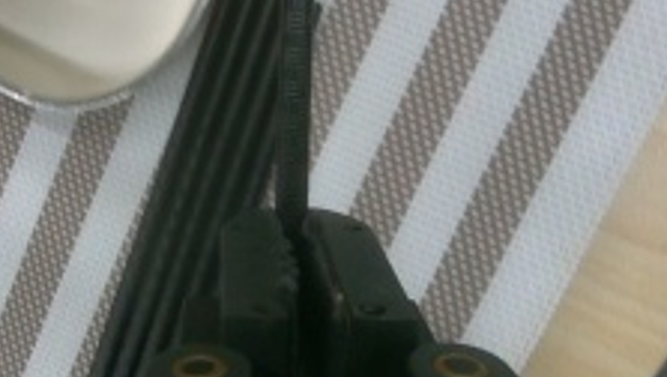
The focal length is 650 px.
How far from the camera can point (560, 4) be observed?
0.486 ft

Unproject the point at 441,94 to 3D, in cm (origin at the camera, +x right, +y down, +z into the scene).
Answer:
(2.3, -2.1, 14.9)

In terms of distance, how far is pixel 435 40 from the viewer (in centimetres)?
14.9

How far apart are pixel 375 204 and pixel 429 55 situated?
0.04 metres

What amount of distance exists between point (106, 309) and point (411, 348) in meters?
0.10

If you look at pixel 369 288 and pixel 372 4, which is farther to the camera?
pixel 372 4

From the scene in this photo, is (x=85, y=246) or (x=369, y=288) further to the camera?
(x=85, y=246)

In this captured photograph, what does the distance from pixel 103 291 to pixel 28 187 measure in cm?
3.2

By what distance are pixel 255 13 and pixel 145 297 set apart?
0.232ft

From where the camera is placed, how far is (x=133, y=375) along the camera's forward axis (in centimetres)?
15.1

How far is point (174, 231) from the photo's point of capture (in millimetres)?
149

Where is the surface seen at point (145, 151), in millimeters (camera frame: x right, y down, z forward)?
(-45, -9, 151)

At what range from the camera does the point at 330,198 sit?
15.1 cm

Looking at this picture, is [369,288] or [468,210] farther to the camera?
[468,210]

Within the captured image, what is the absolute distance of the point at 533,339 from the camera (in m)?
0.15

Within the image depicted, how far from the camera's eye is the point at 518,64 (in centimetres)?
14.9

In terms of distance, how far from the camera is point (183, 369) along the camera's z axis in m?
0.07

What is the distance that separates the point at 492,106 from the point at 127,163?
0.275 feet

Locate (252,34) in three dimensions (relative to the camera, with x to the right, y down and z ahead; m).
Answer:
(-0.018, -0.035, 0.147)

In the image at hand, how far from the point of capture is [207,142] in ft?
0.48

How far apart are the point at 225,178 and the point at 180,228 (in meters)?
0.02
